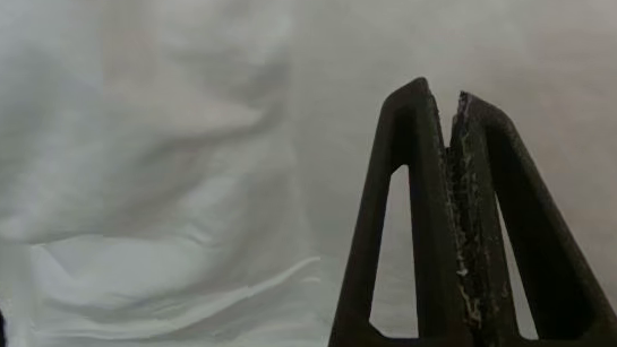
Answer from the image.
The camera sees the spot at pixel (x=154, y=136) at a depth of 24.8 cm.
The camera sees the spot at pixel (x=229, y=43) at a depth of 22.4 cm.
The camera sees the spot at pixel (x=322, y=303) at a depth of 33.9 cm.
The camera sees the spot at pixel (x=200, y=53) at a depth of 22.8 cm.
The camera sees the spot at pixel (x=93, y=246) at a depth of 31.0 cm.
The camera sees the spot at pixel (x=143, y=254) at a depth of 30.1 cm.
